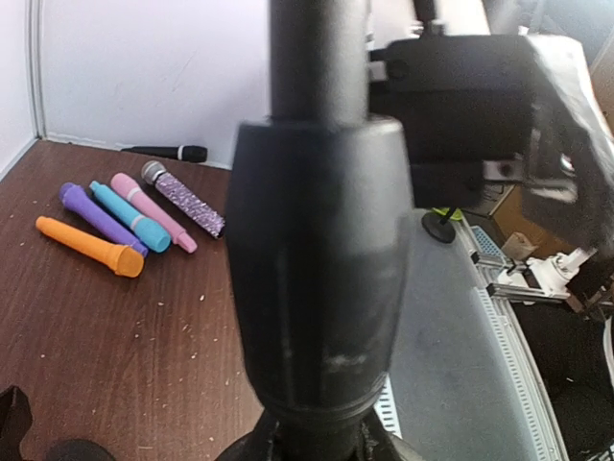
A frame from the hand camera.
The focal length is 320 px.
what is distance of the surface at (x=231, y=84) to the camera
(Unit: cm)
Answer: about 66.3 cm
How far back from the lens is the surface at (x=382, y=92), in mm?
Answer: about 114 mm
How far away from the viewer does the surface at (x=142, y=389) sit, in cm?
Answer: about 36.1 cm
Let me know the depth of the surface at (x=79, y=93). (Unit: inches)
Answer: about 23.4 in
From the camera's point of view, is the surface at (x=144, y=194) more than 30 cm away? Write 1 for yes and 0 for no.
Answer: 1
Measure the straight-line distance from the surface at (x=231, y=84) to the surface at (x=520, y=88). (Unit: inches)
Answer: about 27.5 in
